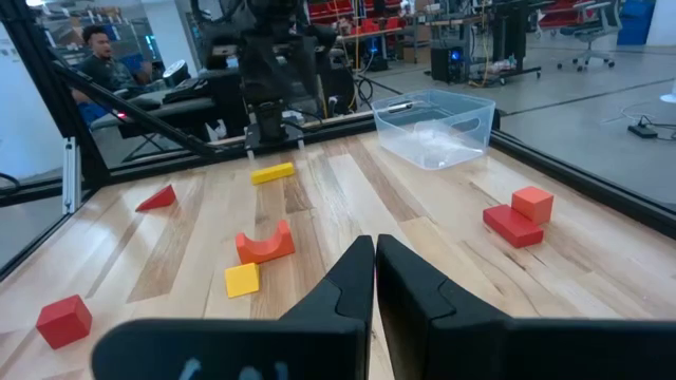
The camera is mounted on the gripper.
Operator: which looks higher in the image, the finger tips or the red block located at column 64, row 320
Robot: the finger tips
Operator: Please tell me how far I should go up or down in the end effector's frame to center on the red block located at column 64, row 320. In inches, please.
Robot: down 6.3 inches
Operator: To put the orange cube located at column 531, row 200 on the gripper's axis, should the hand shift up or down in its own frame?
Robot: down
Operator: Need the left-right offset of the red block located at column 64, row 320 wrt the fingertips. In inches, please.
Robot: left 10.4 inches
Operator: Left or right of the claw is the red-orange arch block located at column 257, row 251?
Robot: left
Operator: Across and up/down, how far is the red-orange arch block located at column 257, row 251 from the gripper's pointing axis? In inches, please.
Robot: left 4.2 inches; down 5.6 inches
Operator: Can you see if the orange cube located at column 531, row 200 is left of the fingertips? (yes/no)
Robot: no
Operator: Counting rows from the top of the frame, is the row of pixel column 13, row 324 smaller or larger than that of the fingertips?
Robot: larger
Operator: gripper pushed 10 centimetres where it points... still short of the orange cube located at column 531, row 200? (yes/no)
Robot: yes
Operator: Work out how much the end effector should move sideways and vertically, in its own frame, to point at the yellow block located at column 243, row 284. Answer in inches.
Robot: left 4.4 inches; down 6.1 inches
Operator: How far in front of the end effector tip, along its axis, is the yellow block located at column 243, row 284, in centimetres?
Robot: 19.6 centimetres
